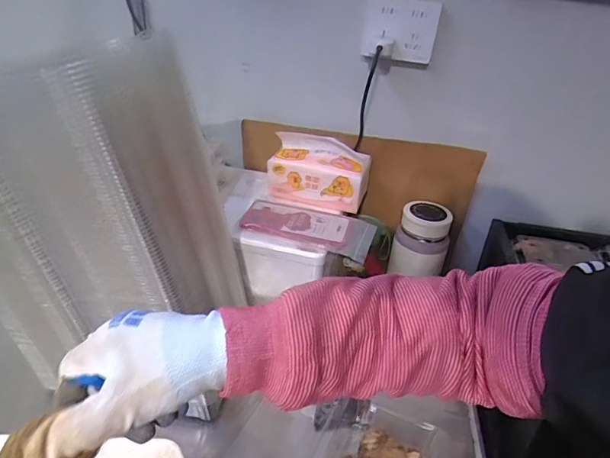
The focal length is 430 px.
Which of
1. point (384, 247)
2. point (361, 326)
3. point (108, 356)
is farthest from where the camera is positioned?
point (384, 247)

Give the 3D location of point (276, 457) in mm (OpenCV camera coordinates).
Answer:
(-37, 292, 554)

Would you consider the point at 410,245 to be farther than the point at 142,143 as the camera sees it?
Yes

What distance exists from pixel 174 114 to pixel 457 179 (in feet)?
1.626

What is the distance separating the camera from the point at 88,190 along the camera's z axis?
38.9 cm

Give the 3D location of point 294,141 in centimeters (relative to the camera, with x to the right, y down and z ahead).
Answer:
(-1.8, -14.9, 73.9)

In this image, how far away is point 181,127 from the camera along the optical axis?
49.0cm

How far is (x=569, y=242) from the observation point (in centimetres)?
71.0

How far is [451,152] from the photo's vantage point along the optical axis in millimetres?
709

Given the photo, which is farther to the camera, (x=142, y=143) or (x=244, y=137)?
(x=244, y=137)

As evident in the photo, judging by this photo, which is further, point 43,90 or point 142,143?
point 142,143

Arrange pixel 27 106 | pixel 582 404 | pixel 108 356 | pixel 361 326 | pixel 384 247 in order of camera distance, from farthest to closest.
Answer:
1. pixel 384 247
2. pixel 27 106
3. pixel 361 326
4. pixel 108 356
5. pixel 582 404

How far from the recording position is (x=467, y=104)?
85.7 centimetres

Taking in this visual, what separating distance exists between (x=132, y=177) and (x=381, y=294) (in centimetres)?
24.4

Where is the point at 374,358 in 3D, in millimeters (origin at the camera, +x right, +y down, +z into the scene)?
(51, 94, 314)

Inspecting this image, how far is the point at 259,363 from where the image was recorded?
287 mm

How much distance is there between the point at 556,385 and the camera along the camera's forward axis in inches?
9.41

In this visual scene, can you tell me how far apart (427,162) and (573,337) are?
0.534 metres

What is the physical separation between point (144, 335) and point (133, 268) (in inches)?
6.40

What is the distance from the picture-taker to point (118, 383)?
26.9cm

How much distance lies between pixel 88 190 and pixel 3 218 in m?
0.117

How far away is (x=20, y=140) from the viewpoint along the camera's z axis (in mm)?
382

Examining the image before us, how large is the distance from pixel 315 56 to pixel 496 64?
0.296 metres
